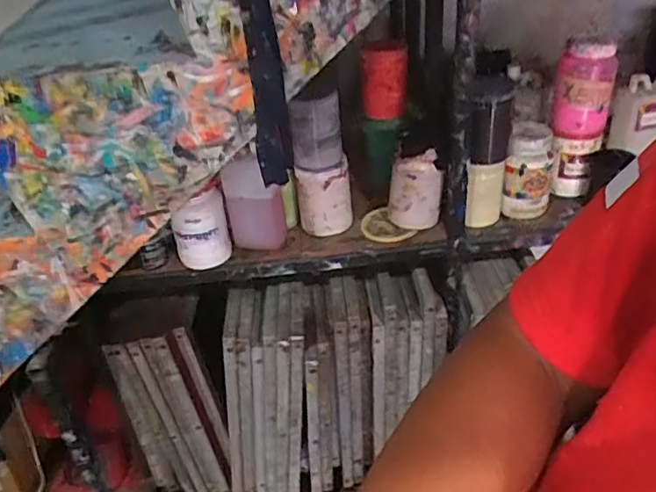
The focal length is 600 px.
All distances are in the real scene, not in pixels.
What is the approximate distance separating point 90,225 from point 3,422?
29.69 inches

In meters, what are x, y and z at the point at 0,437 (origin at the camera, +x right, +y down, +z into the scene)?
(-0.728, 0.425, 1.332)

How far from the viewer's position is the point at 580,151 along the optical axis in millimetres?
1118

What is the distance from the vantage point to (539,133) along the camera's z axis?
1.083m

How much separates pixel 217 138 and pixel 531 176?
0.613 metres

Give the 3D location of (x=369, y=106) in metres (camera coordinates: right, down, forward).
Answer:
(0.075, -0.252, 1.084)

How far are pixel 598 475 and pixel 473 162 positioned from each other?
0.796 meters

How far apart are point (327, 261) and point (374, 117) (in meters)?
0.283

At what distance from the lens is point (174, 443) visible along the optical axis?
127.3 centimetres

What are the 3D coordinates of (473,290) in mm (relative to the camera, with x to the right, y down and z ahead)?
(288, 88, 1186)

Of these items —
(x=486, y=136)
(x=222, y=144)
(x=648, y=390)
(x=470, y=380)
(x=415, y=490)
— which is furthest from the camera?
(x=486, y=136)

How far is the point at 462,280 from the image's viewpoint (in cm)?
117.2

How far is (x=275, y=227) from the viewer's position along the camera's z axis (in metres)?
1.115

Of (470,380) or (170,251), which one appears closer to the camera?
(470,380)

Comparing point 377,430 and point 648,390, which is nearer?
point 648,390

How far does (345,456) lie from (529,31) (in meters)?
1.070

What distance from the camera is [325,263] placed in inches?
44.91

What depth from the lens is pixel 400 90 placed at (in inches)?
44.60

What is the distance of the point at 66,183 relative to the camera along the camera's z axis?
0.782 m

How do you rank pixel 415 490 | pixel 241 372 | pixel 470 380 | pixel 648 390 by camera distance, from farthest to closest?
pixel 241 372 > pixel 470 380 > pixel 415 490 > pixel 648 390

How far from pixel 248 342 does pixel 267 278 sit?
0.127 meters

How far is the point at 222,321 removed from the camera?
117.4cm

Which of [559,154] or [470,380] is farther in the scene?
[559,154]
